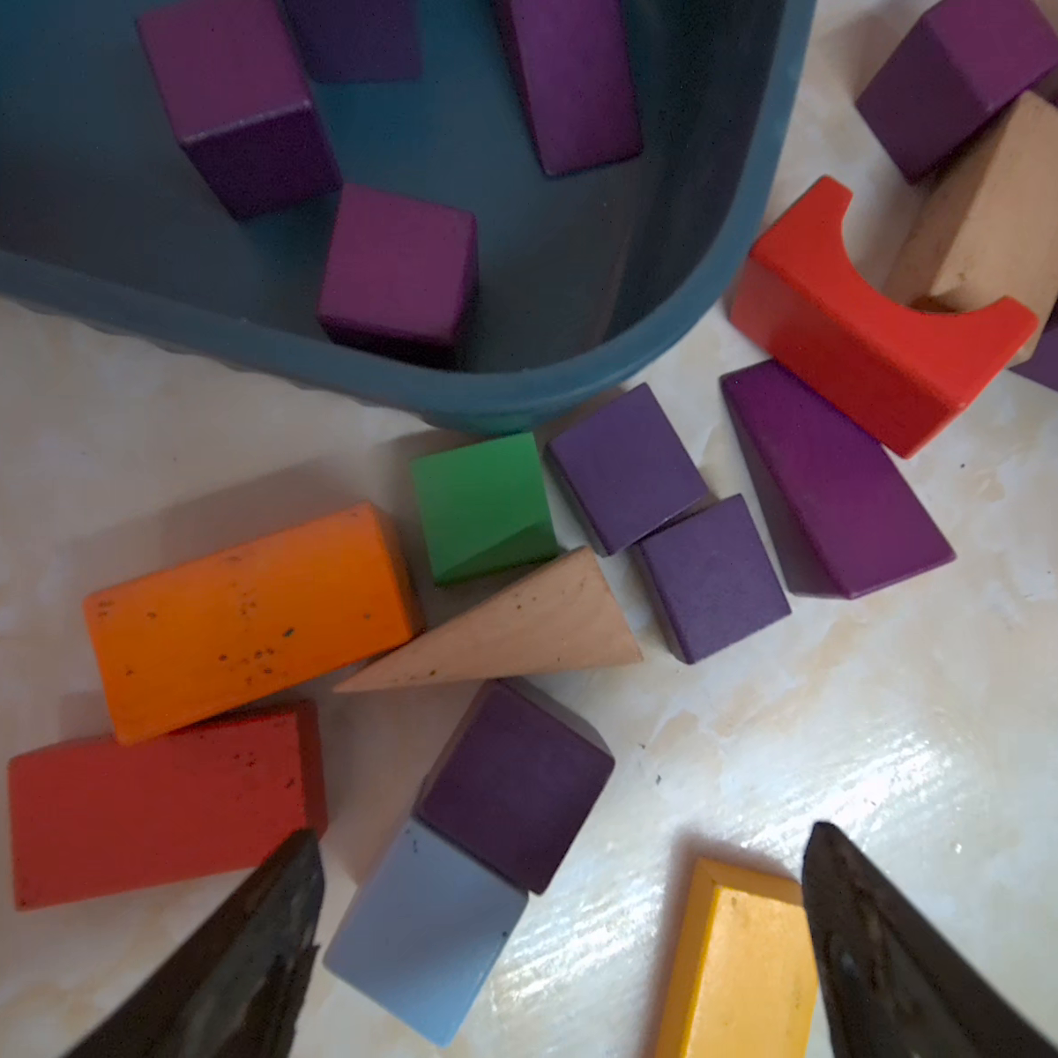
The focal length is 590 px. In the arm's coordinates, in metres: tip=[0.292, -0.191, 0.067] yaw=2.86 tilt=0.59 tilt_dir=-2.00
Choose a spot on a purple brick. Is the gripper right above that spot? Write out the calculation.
Purple brick: at (513, 785)
Spot straight below the gripper: (545, 798)
Gap right in the image ≈ -0.007 m
Gap up in the image ≈ 0.002 m
Image right, in the arm's axes = (cos(yaw), sin(yaw)) = (cos(2.86), sin(2.86)) = (-0.961, 0.278)
Image up, in the arm's axes = (-sin(yaw), cos(yaw)) = (-0.278, -0.961)
Move = gap right × image right + gap up × image up = -0.007 × (-0.961, 0.278) + 0.002 × (-0.278, -0.961) = (0.006, -0.004) m
New position = tip + move = (0.292, -0.191) + (0.006, -0.004) = (0.298, -0.195) m
Length of the move = √(0.006² + (-0.004)²) = 0.007 m
Lined up (within 0.02 m)? 0.007 < 0.02, so yes
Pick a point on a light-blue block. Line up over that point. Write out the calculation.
Light-blue block: at (422, 926)
Spot straight below the gripper: (545, 798)
Gap right in the image ≈ -0.024 m
Gap up in the image ≈ -0.022 m
Image right, in the arm's axes = (cos(yaw), sin(yaw)) = (cos(2.86), sin(2.86)) = (-0.961, 0.278)
Image up, in the arm's axes = (-sin(yaw), cos(yaw)) = (-0.278, -0.961)
Move = gap right × image right + gap up × image up = -0.024 × (-0.961, 0.278) + (-0.022) × (-0.278, -0.961) = (0.029, 0.014) m
New position = tip + move = (0.292, -0.191) + (0.029, 0.014) = (0.321, -0.177) m
Length of the move = √(0.029² + 0.014²) = 0.032 m
Already lined up (within 0.02 m)? 0.032 ≥ 0.02, so no
